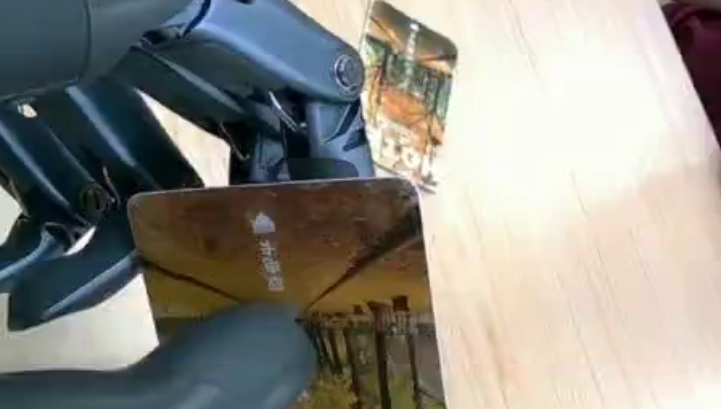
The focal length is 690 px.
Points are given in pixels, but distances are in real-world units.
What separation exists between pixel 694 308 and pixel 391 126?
0.228 m

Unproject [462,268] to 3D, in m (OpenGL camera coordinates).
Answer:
(0.045, -0.028, -0.312)

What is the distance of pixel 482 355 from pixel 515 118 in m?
0.130

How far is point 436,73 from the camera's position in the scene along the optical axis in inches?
13.29

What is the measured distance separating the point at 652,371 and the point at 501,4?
0.212m

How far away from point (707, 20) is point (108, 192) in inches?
26.44

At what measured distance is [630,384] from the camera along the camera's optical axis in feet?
1.172

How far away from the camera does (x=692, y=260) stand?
0.429m

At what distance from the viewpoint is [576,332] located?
0.345 m

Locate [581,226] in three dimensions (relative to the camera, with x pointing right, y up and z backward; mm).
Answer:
(116, -12, -373)

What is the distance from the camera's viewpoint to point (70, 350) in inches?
8.03

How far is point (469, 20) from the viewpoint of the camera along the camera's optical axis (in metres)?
0.366

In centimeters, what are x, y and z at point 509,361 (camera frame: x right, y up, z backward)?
(6.5, -7.0, -31.1)

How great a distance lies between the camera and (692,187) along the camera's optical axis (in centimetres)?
45.5

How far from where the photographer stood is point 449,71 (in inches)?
13.52

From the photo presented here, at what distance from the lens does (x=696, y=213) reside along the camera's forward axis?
449 mm

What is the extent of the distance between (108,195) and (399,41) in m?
0.206

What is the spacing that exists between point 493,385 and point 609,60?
0.235 meters
